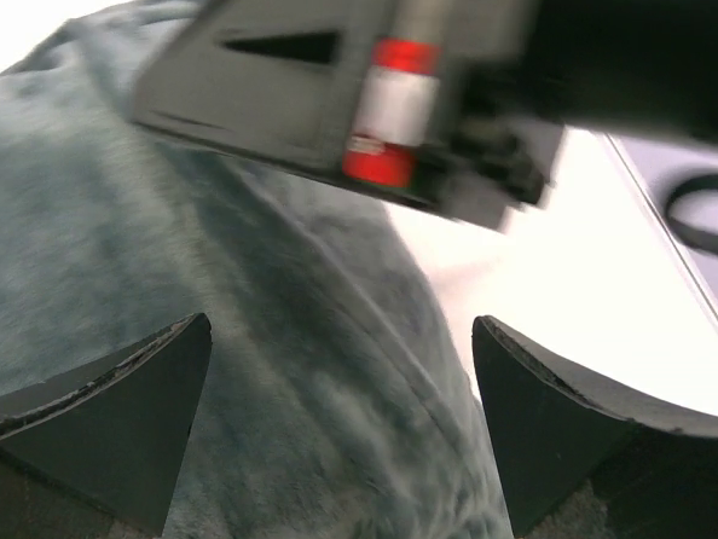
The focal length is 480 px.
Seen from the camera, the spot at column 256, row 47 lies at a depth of 9.4 cm.
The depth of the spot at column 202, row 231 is 18.4 cm.
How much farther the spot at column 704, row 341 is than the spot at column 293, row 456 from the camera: 24.8 cm.
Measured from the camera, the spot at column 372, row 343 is 20.5 cm away.
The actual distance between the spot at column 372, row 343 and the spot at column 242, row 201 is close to 8.2 cm.
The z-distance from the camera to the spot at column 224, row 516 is 17.8 cm.
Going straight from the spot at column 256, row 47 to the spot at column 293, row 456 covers 14.8 cm.
